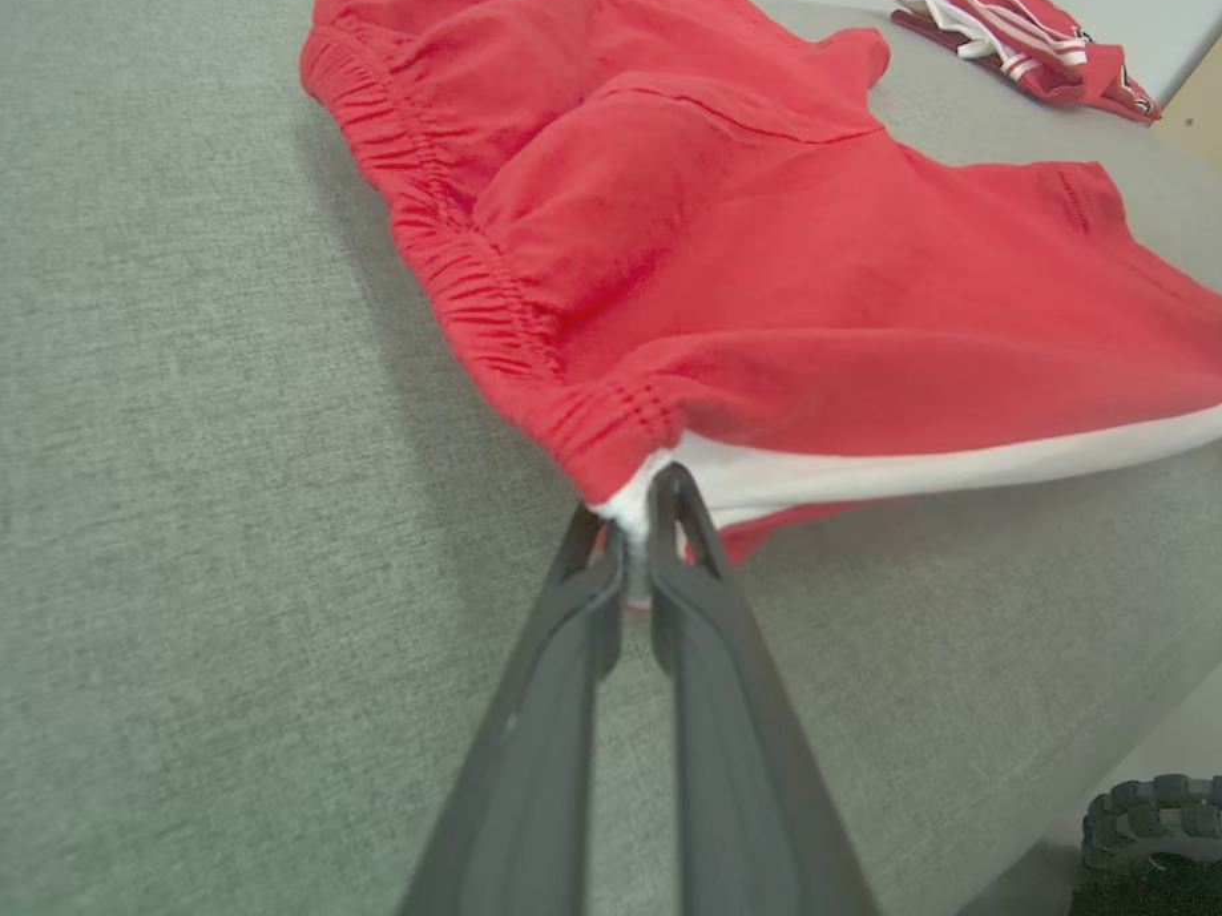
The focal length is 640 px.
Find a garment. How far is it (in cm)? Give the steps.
Pixel: (766, 302)
Opposite edges: (314, 15), (1070, 474)
Size in the image = sqrt((1070 - 314)^2 + (474 - 15)^2) = 884 px
Real size: about 26.2 cm
Distance = focal length * real size / size in the image = 640 * 26.2 / 884 = 19.0 cm
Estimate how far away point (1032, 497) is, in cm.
20.5
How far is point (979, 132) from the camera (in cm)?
36.0
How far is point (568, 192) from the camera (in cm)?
17.3
